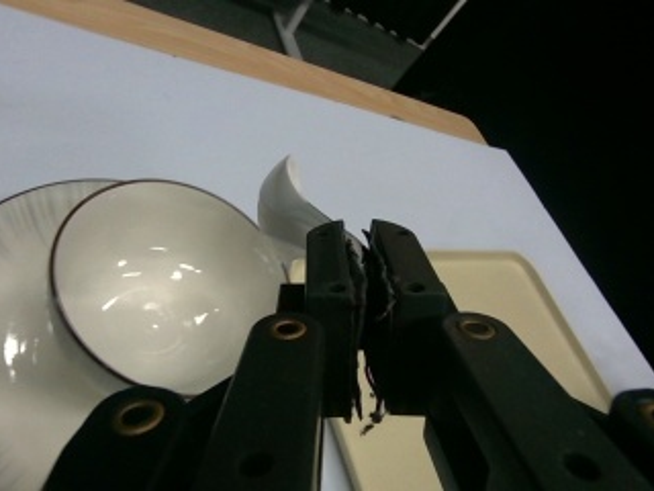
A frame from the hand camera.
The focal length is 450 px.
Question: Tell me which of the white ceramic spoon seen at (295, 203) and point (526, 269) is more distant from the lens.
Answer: point (526, 269)

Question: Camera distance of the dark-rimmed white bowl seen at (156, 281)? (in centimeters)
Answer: 24.0 centimeters

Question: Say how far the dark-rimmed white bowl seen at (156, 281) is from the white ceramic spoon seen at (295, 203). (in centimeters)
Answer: 11.8 centimeters

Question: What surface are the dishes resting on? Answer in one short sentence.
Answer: They are on a table with a pale, bluish-white top and a light wood-coloured strip along the far edge.

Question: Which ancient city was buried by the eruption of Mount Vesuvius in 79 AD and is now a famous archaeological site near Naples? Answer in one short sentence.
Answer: The city was Pompeii.

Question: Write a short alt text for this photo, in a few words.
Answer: Black gripper above tableware and a tray

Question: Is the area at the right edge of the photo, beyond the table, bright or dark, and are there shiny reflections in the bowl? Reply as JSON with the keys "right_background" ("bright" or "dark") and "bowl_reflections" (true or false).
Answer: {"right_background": "dark", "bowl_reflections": true}

